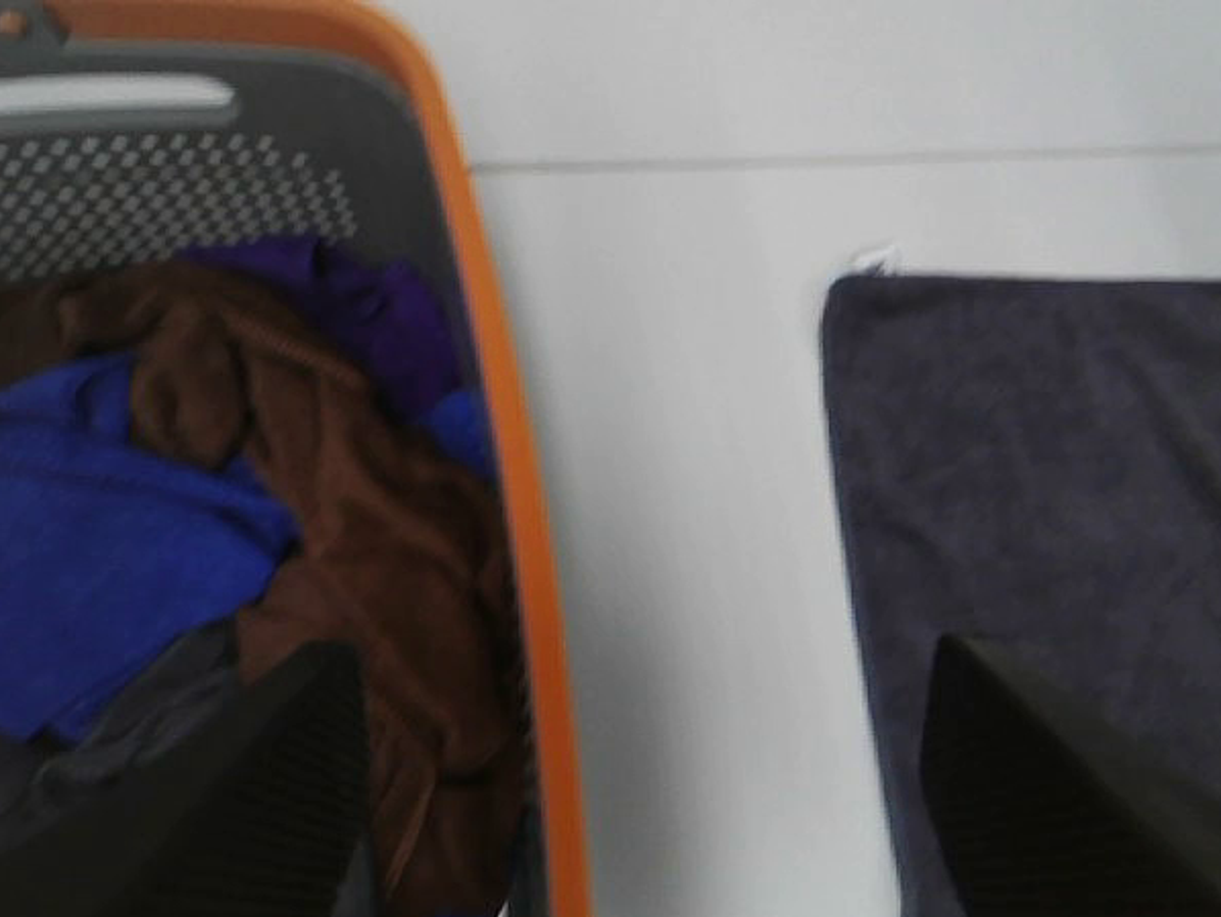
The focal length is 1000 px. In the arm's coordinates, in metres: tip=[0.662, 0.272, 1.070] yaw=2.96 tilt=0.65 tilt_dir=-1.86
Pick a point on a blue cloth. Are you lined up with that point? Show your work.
Blue cloth: pixel (127, 550)
Where the gripper would land if it went straight down: (581, 727)
Error right in the picture ~ -0.165 m
Error up in the picture ~ 0.065 m
Picture right, in the arm's axes = (cos(yaw), sin(yaw)) = (cos(2.96), sin(2.96)) = (-0.984, 0.181)
Picture up, in the arm's axes = (-sin(yaw), cos(yaw)) = (-0.181, -0.984)
Move = error right * picture right + error up * picture up = -0.165 * (-0.984, 0.181) + 0.065 * (-0.181, -0.984) = (0.151, -0.094) m
New position = tip + move = (0.662, 0.272) + (0.151, -0.094) = (0.813, 0.178) m
Distance to move = sqrt(0.151**2 + (-0.094)**2) = 0.178 m
Lined up (within 0.02 m)? 0.178 >= 0.02, so no
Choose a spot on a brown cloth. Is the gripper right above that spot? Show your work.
Brown cloth: pixel (399, 570)
Where the gripper would land if it went straight down: (581, 727)
Error right in the picture ~ -0.063 m
Error up in the picture ~ 0.057 m
Picture right, in the arm's axes = (cos(yaw), sin(yaw)) = (cos(2.96), sin(2.96)) = (-0.984, 0.181)
Picture up, in the arm's axes = (-sin(yaw), cos(yaw)) = (-0.181, -0.984)
Move = error right * picture right + error up * picture up = -0.063 * (-0.984, 0.181) + 0.057 * (-0.181, -0.984) = (0.052, -0.067) m
New position = tip + move = (0.662, 0.272) + (0.052, -0.067) = (0.714, 0.205) m
Distance to move = sqrt(0.052**2 + (-0.067)**2) = 0.085 m
Lined up (within 0.02 m)? 0.085 >= 0.02, so no
